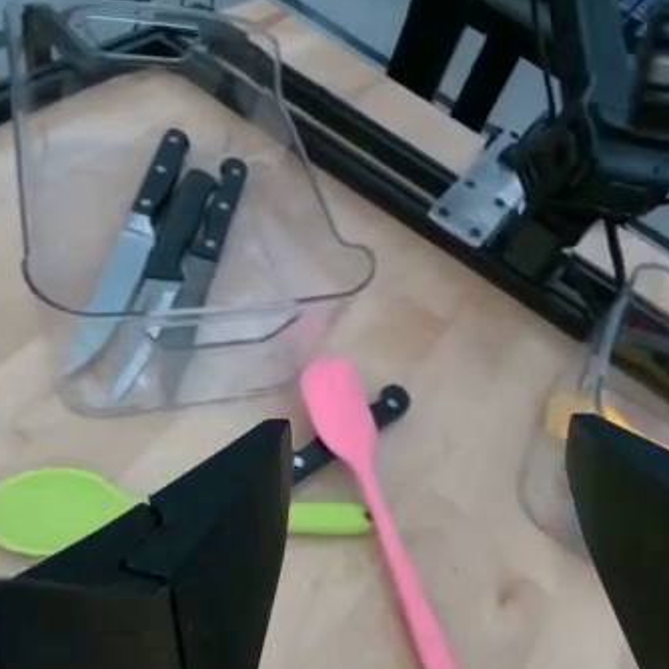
[request] how far to strafe and how far to raise or lower to aim at the pink spatula near (369, 489)
(in mm) Answer in JSON. Positive means right and down.
[reply] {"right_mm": -8, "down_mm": 156}
[request] Up or down in my own frame, to aim at the green spatula near (63, 507)? Answer in JSON.
[reply] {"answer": "down"}
[request] Is the green spatula near (63, 507) on the gripper's right or left side? Answer in JSON.
[reply] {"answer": "left"}
[request] Is the green spatula near (63, 507) still farther away than 260 millimetres along the line the tool tip is pointing? Answer in JSON.
[reply] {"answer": false}
[request] What is the remaining forward travel for the fingers to reach the pink spatula near (369, 489), in mm? Answer in JSON.
[reply] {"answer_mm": 214}
